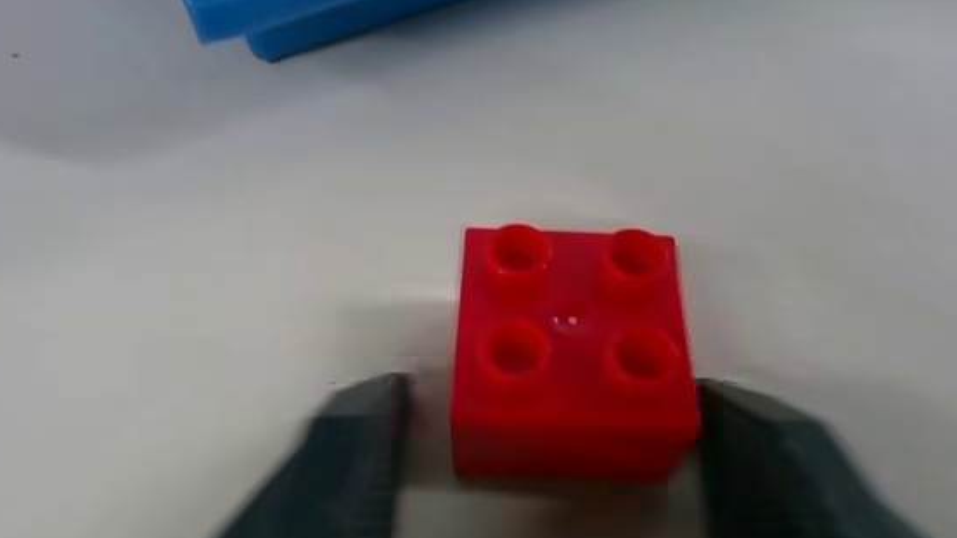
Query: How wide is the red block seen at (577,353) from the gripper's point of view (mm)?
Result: 31 mm.
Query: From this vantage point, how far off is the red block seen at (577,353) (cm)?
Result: 8.7 cm.
